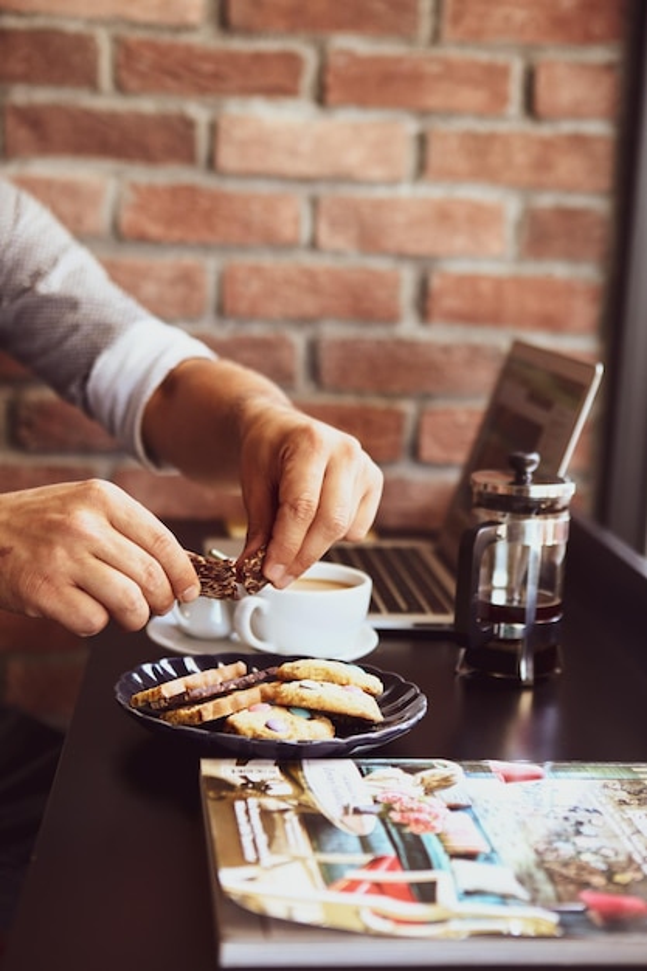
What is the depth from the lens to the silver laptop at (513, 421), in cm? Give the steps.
Opposite edges: (602, 366), (374, 627)
True span across the line of sight ≈ 36.4 cm
Apparent span = √((602 − 374)² + (627 − 366)²) = 347 px
Focal length ≈ 1310 px
Distance from the camera = focal length × true span ÷ apparent span = 1310 × 36.4 ÷ 347 = 137.4 cm
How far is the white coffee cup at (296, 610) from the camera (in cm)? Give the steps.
Opposite edges: (234, 610), (368, 610)
True span across the line of sight ≈ 10.6 cm
Apparent span = 368 − 234 = 134 px
Distance from the camera = focal length × true span ÷ apparent span = 1310 × 10.6 ÷ 134 = 103.6 cm
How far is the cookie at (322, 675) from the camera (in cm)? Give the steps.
Opposite edges: (276, 669), (383, 686)
True span across the line of sight ≈ 7.4 cm
Apparent span = √((383 − 276)² + (686 − 669)²) = 108 px
Distance from the camera = focal length × true span ÷ apparent span = 1310 × 7.4 ÷ 108 = 89.8 cm
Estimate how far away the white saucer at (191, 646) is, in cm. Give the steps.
Opposite edges: (148, 636), (378, 643)
True span across the line of sight ≈ 19.0 cm
Apparent span = √((378 − 148)² + (643 − 636)²) = 230 px
Distance from the camera = focal length × true span ÷ apparent span = 1310 × 19.0 ÷ 230 = 108.2 cm
